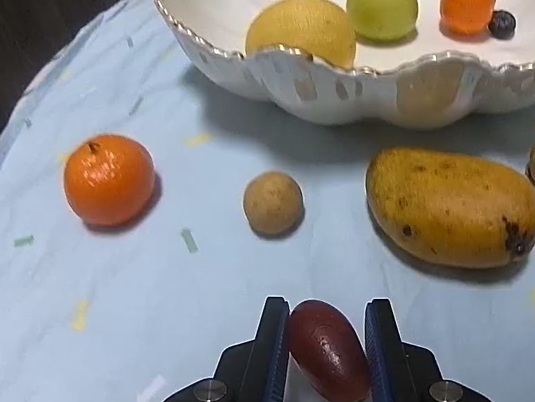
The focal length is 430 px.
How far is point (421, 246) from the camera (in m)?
0.154
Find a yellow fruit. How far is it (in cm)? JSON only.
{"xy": [302, 36], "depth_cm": 20.2}
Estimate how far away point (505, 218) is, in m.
0.140
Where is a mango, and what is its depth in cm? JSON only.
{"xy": [452, 207], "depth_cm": 14.7}
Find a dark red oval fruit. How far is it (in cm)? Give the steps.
Location: (330, 361)
Edge pixels: (302, 372), (357, 334)
Size in pixels = √((357 − 302)² + (372 − 334)²) = 67 px
Real size ≈ 1.8 cm
Distance from the camera = focal length × real size / size in pixels = 430 × 1.8 / 67 = 11.6 cm
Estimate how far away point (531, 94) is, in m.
0.177
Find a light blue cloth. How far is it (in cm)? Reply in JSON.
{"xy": [89, 301], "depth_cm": 16.5}
